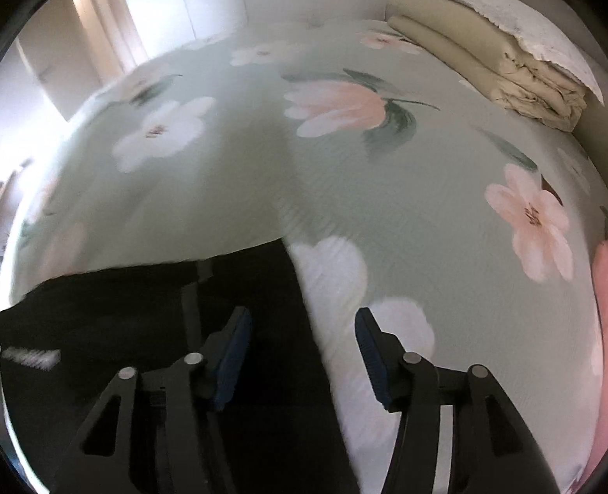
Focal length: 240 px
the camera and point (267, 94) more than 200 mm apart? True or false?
true
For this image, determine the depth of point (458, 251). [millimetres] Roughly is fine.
206
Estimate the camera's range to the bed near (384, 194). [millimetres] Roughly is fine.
238
